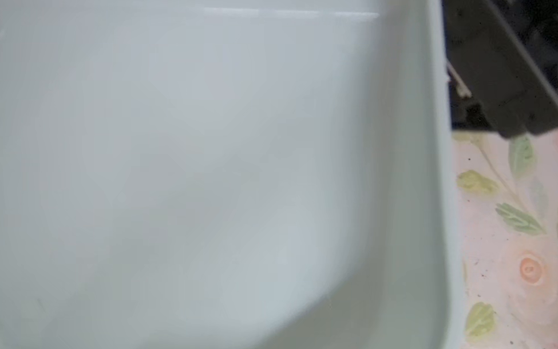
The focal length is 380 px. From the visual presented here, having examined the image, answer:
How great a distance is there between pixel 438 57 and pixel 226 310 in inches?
3.24

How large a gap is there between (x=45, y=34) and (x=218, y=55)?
0.151 ft

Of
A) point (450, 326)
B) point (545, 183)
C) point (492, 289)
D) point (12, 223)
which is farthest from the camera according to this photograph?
point (545, 183)

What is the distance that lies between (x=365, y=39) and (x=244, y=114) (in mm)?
39

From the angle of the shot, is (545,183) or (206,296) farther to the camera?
(545,183)

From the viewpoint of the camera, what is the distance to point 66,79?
95 mm

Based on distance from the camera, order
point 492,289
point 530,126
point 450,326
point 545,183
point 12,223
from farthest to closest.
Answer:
point 545,183
point 492,289
point 530,126
point 450,326
point 12,223

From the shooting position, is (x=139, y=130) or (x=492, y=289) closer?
(x=139, y=130)

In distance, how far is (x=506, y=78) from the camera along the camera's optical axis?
0.179 metres

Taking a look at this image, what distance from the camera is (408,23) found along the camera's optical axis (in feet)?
0.403

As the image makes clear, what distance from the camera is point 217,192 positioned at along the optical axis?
4.04 inches

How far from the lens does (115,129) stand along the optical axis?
97 millimetres

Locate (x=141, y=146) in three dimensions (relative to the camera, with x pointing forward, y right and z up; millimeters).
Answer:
(98, -36, 7)

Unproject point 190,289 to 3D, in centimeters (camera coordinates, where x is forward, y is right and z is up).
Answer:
(9.6, -2.3, -2.8)

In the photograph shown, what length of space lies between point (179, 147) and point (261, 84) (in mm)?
28

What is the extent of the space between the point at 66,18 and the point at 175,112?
3.7cm

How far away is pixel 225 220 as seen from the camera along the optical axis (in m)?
0.102

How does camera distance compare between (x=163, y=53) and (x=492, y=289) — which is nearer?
(x=163, y=53)

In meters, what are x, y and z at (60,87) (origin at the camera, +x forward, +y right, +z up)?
(0.094, -0.057, 0.022)

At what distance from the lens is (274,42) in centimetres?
11.3

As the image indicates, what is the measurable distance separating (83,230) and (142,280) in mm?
20

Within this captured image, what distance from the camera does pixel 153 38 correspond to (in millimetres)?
103

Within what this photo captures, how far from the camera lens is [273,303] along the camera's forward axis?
0.103 meters
